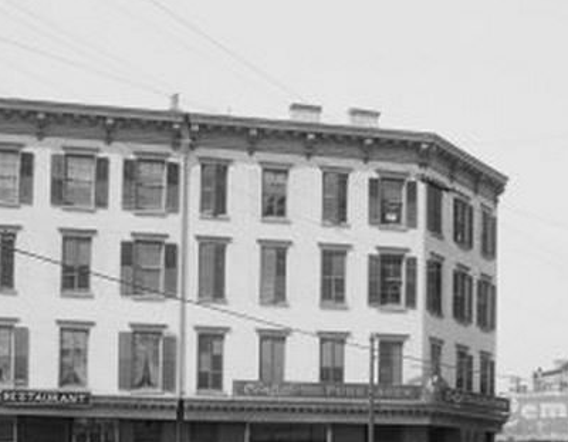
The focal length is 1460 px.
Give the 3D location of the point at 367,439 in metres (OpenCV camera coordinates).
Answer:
(3.16, 8.33, 55.27)

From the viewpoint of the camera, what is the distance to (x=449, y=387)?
57.7 meters

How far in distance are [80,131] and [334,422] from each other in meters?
14.4

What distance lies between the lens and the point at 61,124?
53.8 metres

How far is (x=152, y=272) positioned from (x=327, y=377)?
7.77m

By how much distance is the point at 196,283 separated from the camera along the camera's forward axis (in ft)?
179

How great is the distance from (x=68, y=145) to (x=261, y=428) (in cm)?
1270

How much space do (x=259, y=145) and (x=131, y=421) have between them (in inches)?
450

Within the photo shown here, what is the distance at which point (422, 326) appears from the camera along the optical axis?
56424mm

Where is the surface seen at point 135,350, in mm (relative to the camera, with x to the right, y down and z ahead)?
(-5444, 4746, 53688)

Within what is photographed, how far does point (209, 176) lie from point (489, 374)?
16755mm

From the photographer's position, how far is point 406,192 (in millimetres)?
56931

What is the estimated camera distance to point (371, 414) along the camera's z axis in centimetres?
4790

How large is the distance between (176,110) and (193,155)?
192cm

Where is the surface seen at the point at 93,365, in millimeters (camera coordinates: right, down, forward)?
(-6958, 5283, 53370)

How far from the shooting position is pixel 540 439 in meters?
75.9

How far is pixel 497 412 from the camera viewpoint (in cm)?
6211

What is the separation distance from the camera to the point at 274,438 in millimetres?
54702
